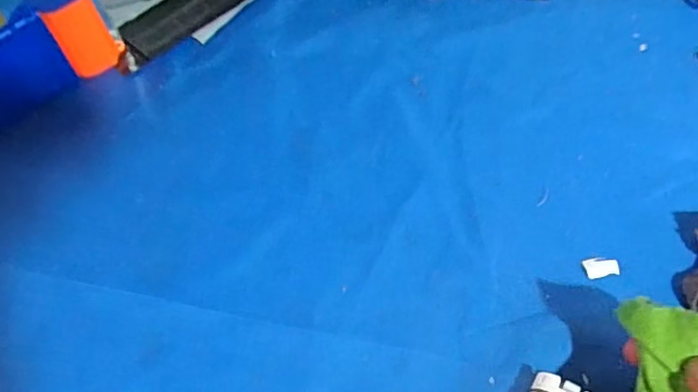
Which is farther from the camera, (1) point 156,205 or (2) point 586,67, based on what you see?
(2) point 586,67

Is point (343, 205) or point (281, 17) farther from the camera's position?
point (281, 17)

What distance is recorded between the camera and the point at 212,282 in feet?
1.188

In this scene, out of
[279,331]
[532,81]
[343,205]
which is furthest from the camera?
[532,81]

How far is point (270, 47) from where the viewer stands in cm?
44.4

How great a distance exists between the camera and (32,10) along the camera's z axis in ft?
1.262

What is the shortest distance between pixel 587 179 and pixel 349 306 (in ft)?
0.585

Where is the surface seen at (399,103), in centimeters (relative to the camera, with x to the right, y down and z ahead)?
(3.6, -6.3, 42.1)

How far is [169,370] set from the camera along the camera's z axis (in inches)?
13.05

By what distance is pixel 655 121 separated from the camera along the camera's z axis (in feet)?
1.344

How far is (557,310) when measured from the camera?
340 millimetres

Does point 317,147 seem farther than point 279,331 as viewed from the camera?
Yes

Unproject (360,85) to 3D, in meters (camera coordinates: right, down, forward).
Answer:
(0.009, -0.076, 0.429)

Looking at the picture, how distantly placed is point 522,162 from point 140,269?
25.4 centimetres

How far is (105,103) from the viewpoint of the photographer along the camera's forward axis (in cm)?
42.6

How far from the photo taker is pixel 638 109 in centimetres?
41.6

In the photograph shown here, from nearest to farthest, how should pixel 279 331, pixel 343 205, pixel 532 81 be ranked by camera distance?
pixel 279 331 < pixel 343 205 < pixel 532 81

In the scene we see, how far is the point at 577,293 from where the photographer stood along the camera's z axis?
34.6 cm

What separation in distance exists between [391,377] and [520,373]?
72 mm

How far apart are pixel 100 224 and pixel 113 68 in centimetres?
12.4

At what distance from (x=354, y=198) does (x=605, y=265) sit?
0.161m

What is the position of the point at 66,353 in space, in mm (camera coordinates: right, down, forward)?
(-161, 91, 336)
